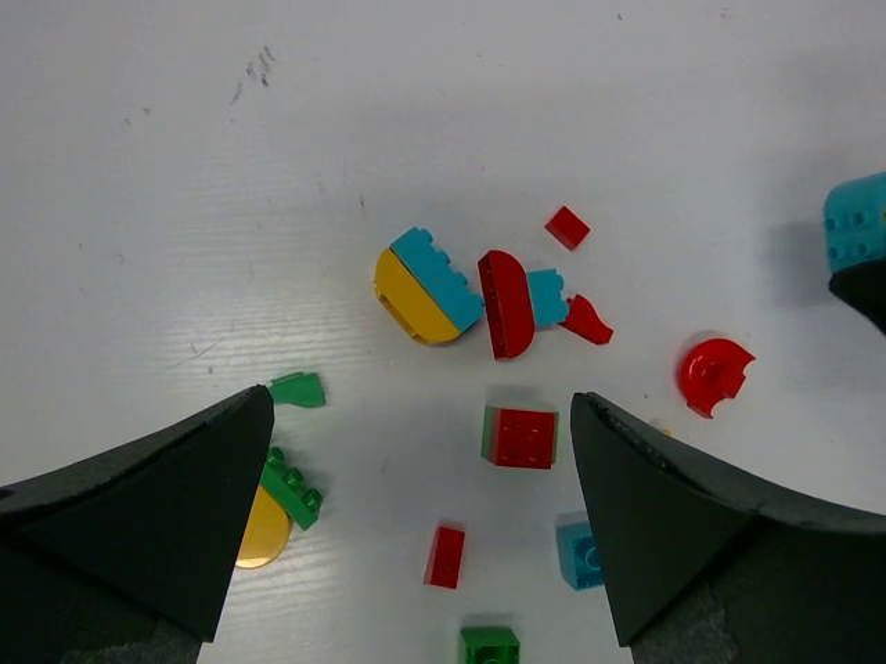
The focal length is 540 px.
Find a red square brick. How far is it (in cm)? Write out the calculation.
Location: (522, 436)
Edge pixels: (491, 436), (555, 441)
Size in the image = sqrt((555 - 491)**2 + (441 - 436)**2) = 64 px
True size ~ 3.6 cm
Distance from the camera = focal length * true size / size in the image = 540 * 3.6 / 64 = 30.4 cm
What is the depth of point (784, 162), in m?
0.385
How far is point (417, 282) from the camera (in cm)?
30.4
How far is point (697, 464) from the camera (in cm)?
9.3
